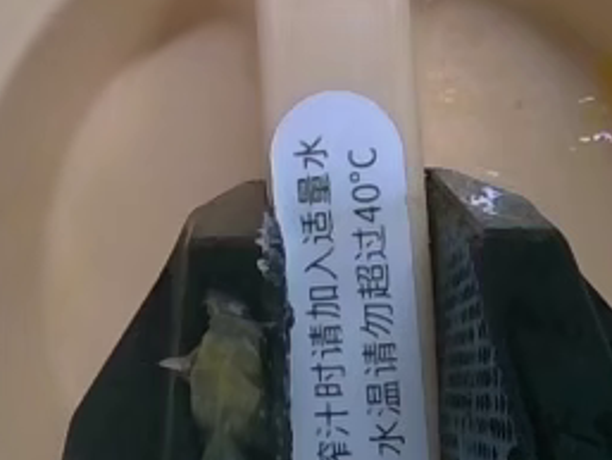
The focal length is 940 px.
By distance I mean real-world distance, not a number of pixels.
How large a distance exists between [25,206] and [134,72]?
0.83 inches

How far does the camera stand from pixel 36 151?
0.110 metres

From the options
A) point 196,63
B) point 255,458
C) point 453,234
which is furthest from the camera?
point 196,63

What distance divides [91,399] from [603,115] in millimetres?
72

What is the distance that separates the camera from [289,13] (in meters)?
0.099

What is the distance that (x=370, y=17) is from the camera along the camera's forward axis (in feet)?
0.322

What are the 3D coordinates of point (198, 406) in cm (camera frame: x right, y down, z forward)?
(-0.7, 1.2, 6.6)

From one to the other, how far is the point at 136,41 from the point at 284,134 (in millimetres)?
29

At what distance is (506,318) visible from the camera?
7.4 centimetres

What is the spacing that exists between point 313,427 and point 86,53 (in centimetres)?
5.2

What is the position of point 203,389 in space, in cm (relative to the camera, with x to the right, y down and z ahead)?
(-0.7, 1.1, 6.7)

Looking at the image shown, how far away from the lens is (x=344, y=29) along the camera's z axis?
0.098 metres

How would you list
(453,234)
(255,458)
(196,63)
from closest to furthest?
(255,458) < (453,234) < (196,63)

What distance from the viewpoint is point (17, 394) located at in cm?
10.6

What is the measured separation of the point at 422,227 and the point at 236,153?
0.029 meters

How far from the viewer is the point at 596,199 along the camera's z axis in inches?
4.41

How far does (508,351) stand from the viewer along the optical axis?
0.071m

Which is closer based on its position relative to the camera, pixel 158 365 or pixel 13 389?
pixel 158 365

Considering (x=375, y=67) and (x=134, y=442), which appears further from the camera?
(x=375, y=67)

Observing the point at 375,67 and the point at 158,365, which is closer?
the point at 158,365

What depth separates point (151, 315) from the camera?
76mm

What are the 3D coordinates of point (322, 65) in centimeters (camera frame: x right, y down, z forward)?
(0.2, -1.7, 9.7)
